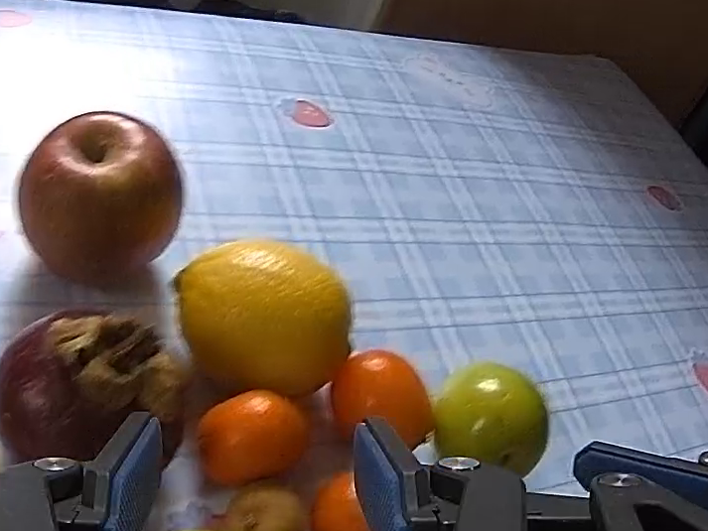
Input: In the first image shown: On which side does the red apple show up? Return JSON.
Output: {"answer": "left"}
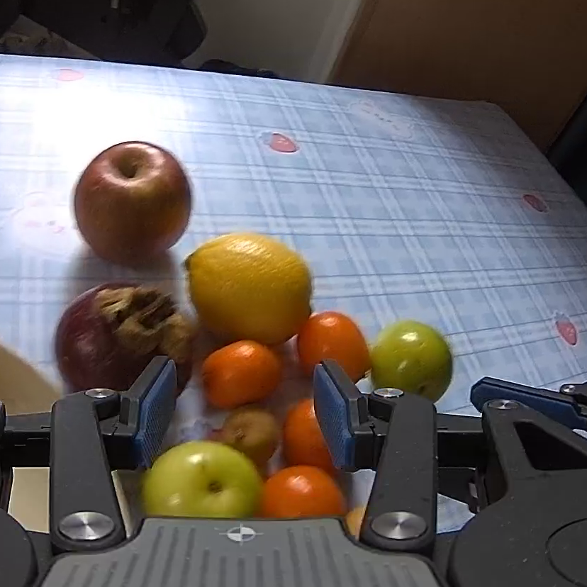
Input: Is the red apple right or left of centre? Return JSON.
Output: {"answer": "left"}
